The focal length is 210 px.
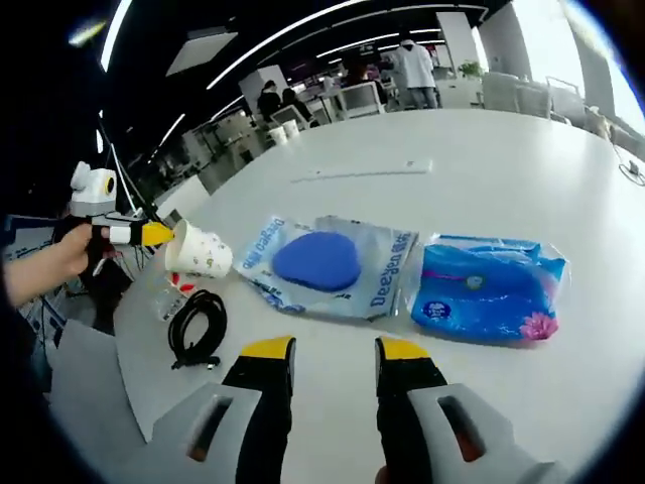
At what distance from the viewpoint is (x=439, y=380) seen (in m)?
0.066

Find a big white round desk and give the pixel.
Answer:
(524, 151)

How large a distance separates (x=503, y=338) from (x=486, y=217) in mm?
152

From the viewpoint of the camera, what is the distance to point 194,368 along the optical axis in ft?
0.590

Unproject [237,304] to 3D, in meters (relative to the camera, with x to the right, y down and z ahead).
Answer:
(-0.118, 0.072, 0.238)

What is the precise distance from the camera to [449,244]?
0.638ft

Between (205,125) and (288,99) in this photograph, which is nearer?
(288,99)

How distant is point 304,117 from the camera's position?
2458mm

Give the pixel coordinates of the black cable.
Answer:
[199,328]

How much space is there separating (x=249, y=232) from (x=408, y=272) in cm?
28.9

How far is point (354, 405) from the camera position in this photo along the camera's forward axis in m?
0.123

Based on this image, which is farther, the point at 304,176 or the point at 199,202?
the point at 199,202

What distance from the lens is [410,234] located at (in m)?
0.207

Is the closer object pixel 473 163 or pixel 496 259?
pixel 496 259

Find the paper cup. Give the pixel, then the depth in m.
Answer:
(198, 251), 0.223 m

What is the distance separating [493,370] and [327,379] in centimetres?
13.0

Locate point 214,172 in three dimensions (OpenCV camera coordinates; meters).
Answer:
(-2.628, -1.613, 4.000)

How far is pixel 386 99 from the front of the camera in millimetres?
2027

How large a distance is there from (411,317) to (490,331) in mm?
66

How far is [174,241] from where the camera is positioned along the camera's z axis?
0.223 metres

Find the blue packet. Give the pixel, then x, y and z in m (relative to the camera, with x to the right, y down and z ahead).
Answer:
[488, 287], at (0.124, 0.034, 0.134)
